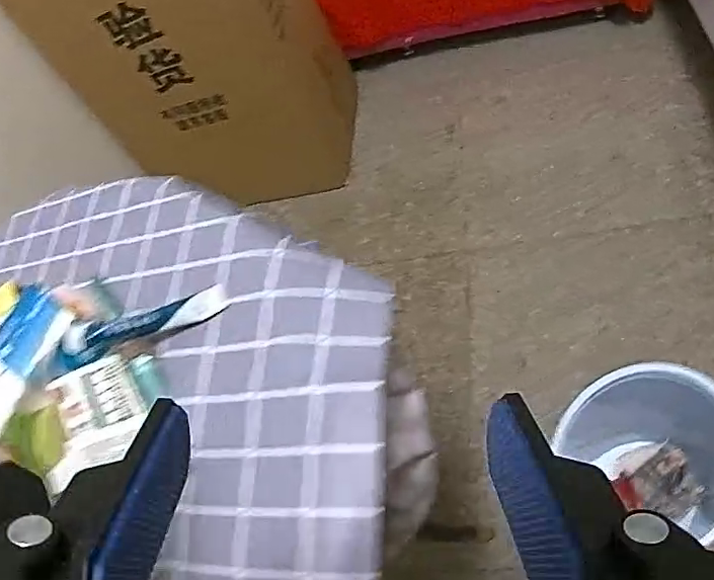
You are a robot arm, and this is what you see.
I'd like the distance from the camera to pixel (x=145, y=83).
Maybe 113.5 centimeters.
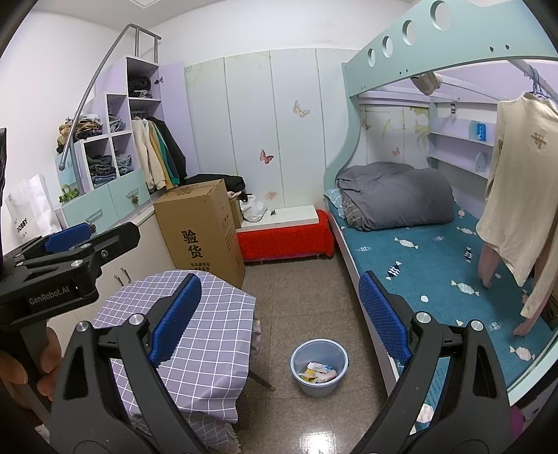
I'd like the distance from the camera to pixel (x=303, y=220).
Maybe 171.3 centimeters.
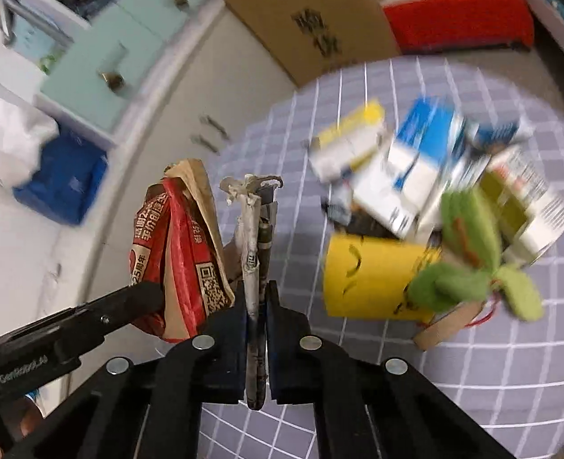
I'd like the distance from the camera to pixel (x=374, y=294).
Maybe 18.7 centimeters.
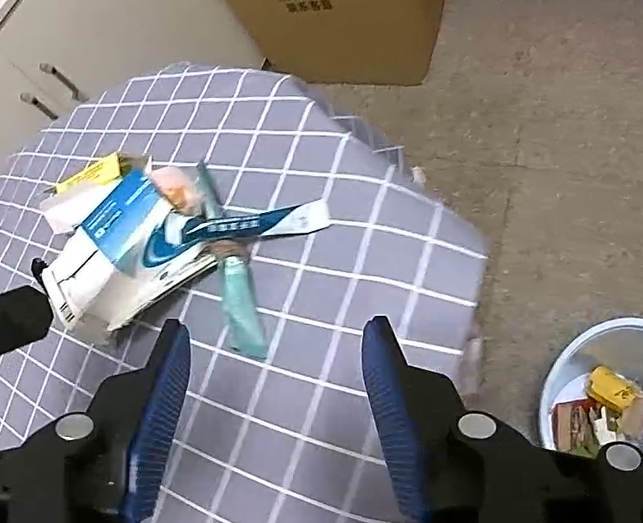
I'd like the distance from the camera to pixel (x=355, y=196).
Maybe 32.4 centimeters.
